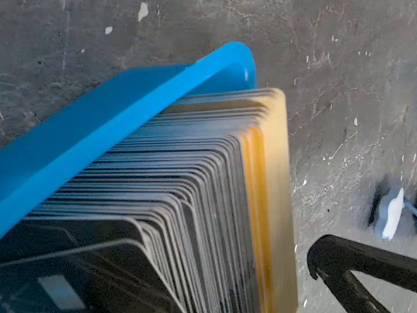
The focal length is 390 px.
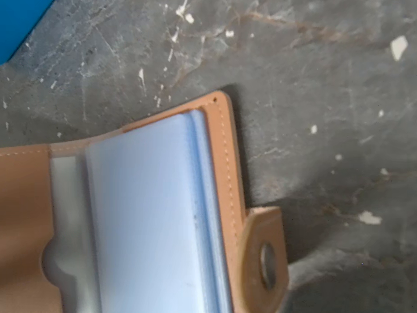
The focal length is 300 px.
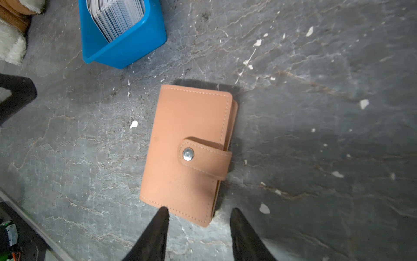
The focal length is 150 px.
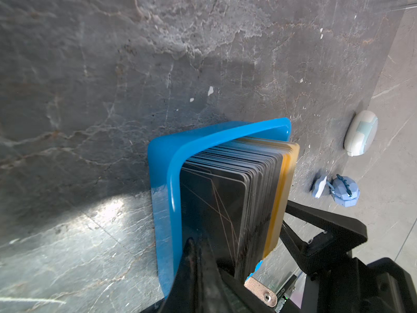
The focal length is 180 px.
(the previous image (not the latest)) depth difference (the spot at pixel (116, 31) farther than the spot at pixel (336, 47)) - 2 inches
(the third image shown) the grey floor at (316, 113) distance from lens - 4 inches
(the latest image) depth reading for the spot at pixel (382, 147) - 22 inches
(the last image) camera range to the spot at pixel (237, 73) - 5 inches
